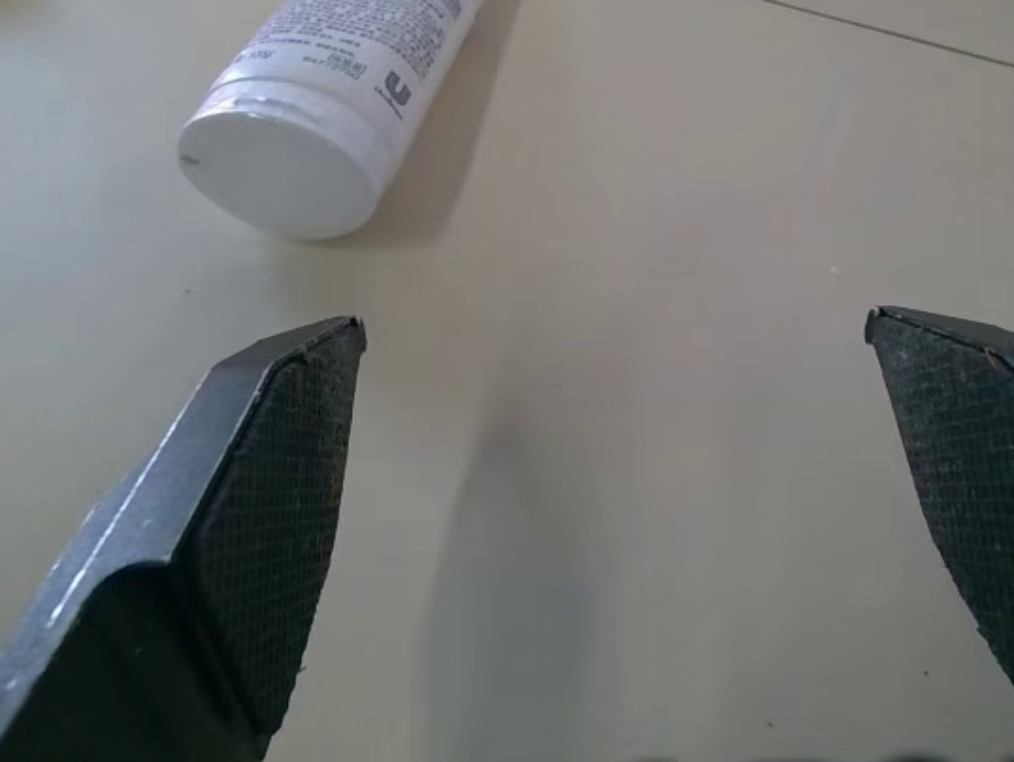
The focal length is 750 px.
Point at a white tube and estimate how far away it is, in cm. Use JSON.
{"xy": [296, 140], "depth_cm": 14.8}
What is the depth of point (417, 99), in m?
0.172
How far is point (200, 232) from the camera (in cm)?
17.1
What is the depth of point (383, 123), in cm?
16.0
